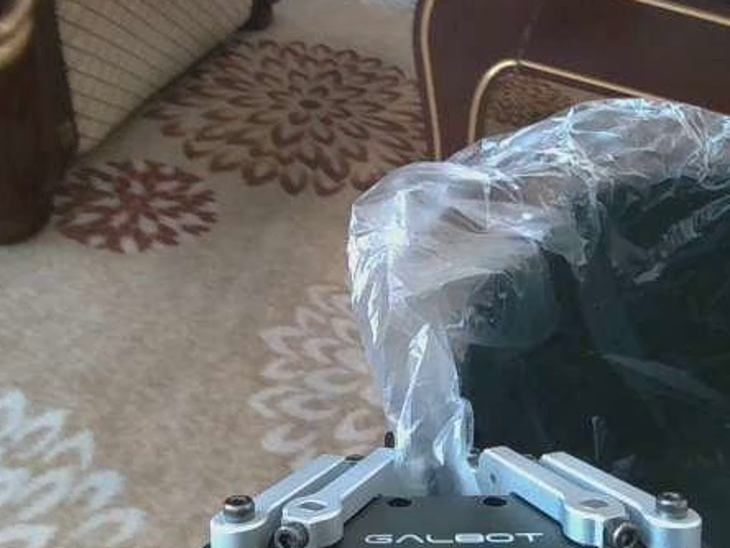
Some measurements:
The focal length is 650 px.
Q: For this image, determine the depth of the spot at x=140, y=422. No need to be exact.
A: 0.66 metres
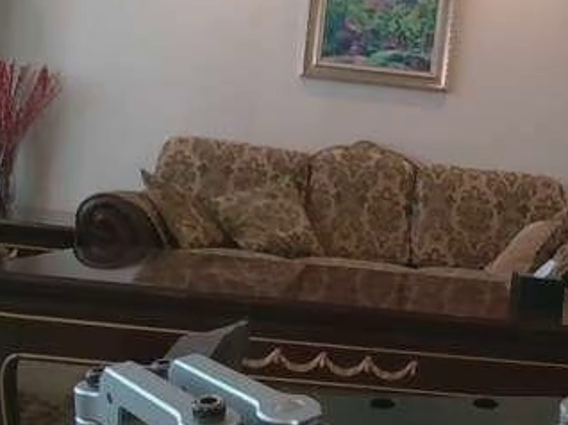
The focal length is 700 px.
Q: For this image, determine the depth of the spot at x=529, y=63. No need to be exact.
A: 3.64 metres
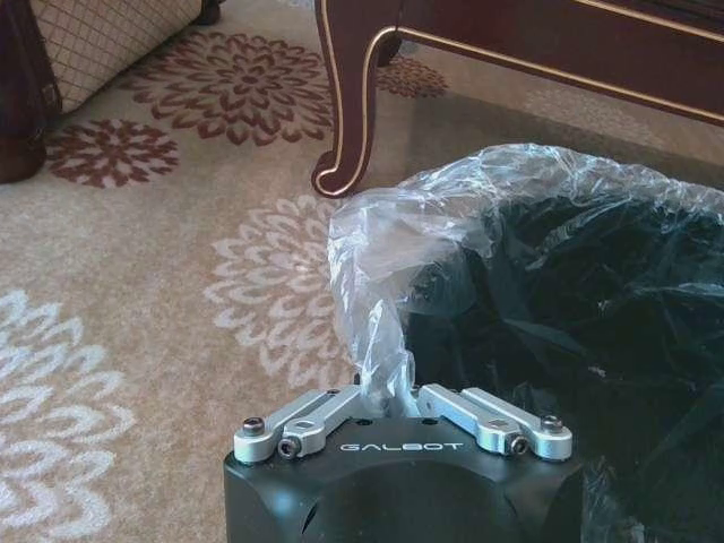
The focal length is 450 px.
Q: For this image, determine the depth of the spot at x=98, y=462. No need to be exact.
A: 0.46 metres
